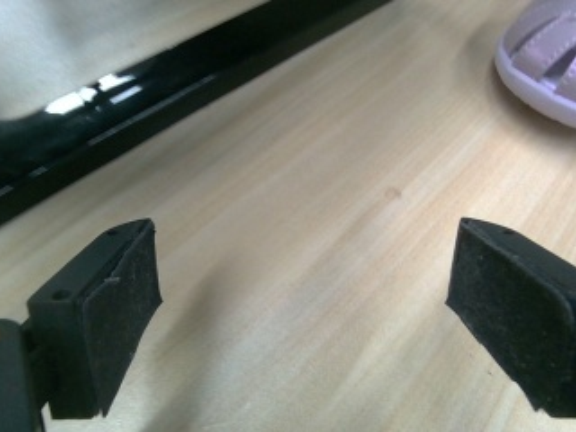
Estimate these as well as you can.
hey which is further back, pixel <101, 58> or pixel <315, 319> Answer: pixel <101, 58>
closer to camera: pixel <134, 189> or pixel <130, 402>? Answer: pixel <130, 402>
Range to pixel <252, 319> in millimeters? Answer: 122
How far into the scene is pixel <342, 272>, counting from the camera in millimeters? Answer: 134
Find the distance between pixel <144, 225> and the camera. [millimeters] Answer: 87
Estimate the real-world distance between pixel <101, 58> and pixel <342, 272>. [millimeters] Answer: 142
